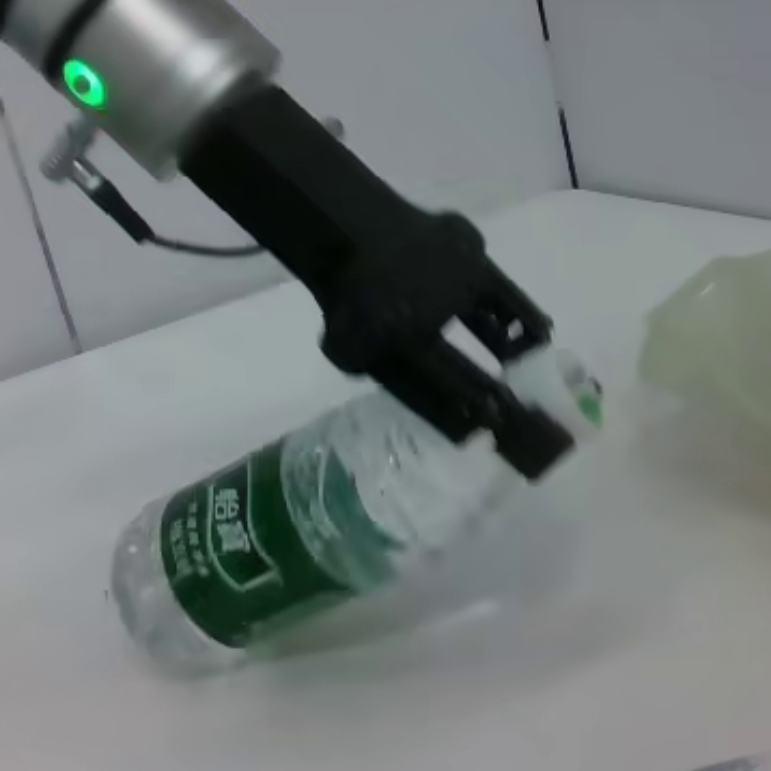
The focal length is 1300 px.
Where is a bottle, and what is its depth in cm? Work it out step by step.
Pixel: (352, 500)
Edge pixels: (266, 446), (347, 598)
Apparent size = √((347 − 266)² + (598 − 446)²) = 172 px
Real size ≈ 5.5 cm
Depth = focal length × real size ÷ apparent size = 1300 × 5.5 ÷ 172 = 41.6 cm
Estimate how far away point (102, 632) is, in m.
0.501
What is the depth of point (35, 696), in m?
0.466
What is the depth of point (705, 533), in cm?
46.8
